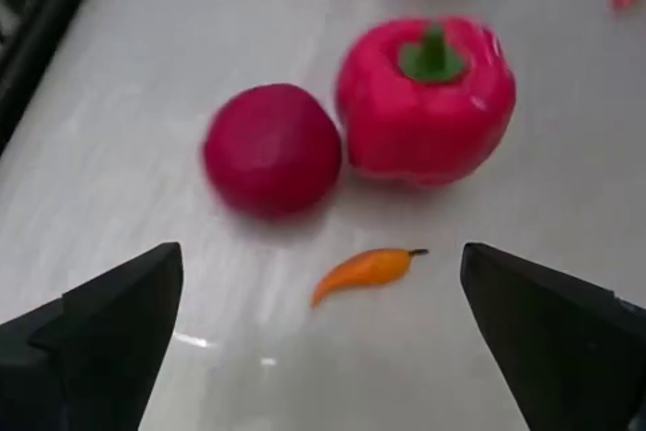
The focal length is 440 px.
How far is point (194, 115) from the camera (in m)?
0.252
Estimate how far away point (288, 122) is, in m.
0.185
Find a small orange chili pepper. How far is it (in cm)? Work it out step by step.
Position in the image: (364, 271)
Edges: (316, 286), (427, 251)
Span in the image = √((427 - 316)² + (286 - 251)²) = 116 px
Physical span ≈ 5.9 cm
Distance = focal length × physical span / span in the image = 440 × 5.9 / 116 = 22.4 cm
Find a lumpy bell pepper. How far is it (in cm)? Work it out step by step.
Position in the image: (424, 80)
Edges: (336, 105), (514, 99)
Span in the image = √((514 - 336)² + (105 - 99)²) = 178 px
Physical span ≈ 7.3 cm
Distance = focal length × physical span / span in the image = 440 × 7.3 / 178 = 18.0 cm
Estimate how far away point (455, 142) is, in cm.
17.5
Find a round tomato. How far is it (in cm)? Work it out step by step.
Position in the image: (272, 150)
Edges: (216, 192), (325, 114)
Span in the image = √((325 - 216)² + (192 - 114)²) = 134 px
Physical span ≈ 5.9 cm
Distance = focal length × physical span / span in the image = 440 × 5.9 / 134 = 19.4 cm
